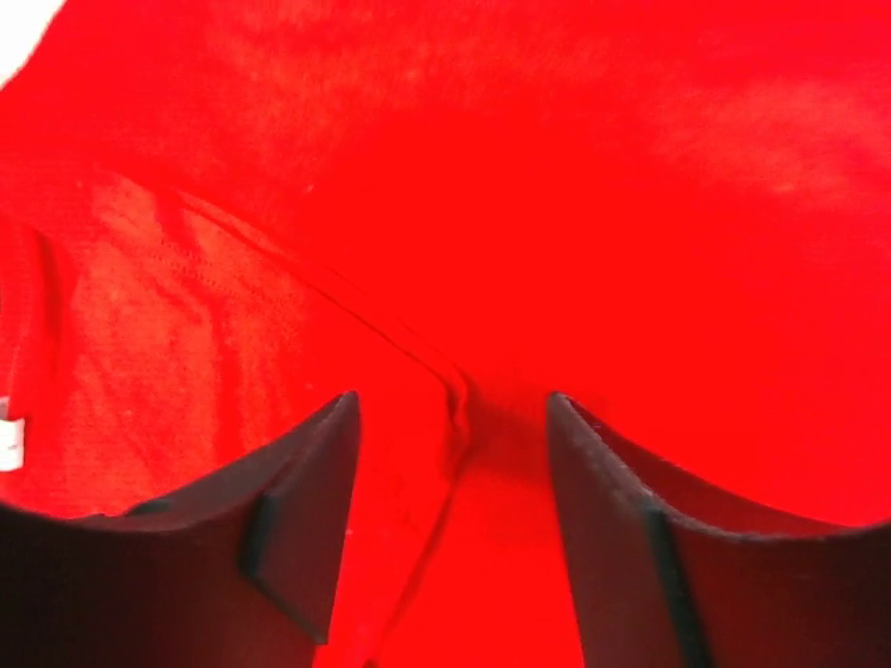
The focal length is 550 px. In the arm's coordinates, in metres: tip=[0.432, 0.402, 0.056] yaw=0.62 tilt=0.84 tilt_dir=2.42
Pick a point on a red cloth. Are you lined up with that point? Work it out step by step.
Red cloth: pixel (462, 209)
Going straight down, the gripper lands at: (477, 391)
Offset right in the image ≈ -0.003 m
Offset up in the image ≈ 0.059 m
Image right, in the arm's axes = (cos(yaw), sin(yaw)) = (cos(0.62), sin(0.62)) = (0.814, 0.581)
Image up, in the arm's axes = (-sin(yaw), cos(yaw)) = (-0.581, 0.814)
Move = offset right × image right + offset up × image up = -0.003 × (0.814, 0.581) + 0.059 × (-0.581, 0.814) = (-0.037, 0.046) m
Goal = tip + move = (0.432, 0.402) + (-0.037, 0.046) = (0.395, 0.448) m
Length of the move = √((-0.037)² + 0.046²) = 0.059 m
Lined up (within 0.02 m)? 0.059 ≥ 0.02, so no
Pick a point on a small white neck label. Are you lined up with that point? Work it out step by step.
Small white neck label: pixel (10, 427)
Going straight down, the gripper lands at: (477, 391)
Offset right in the image ≈ -0.186 m
Offset up in the image ≈ -0.020 m
Image right, in the arm's axes = (cos(yaw), sin(yaw)) = (cos(0.62), sin(0.62)) = (0.814, 0.581)
Image up, in the arm's axes = (-sin(yaw), cos(yaw)) = (-0.581, 0.814)
Move = offset right × image right + offset up × image up = -0.186 × (0.814, 0.581) + (-0.020) × (-0.581, 0.814) = (-0.140, -0.124) m
Goal = tip + move = (0.432, 0.402) + (-0.140, -0.124) = (0.292, 0.278) m
Length of the move = √((-0.140)² + (-0.124)²) = 0.187 m
Lined up (within 0.02 m)? 0.187 ≥ 0.02, so no
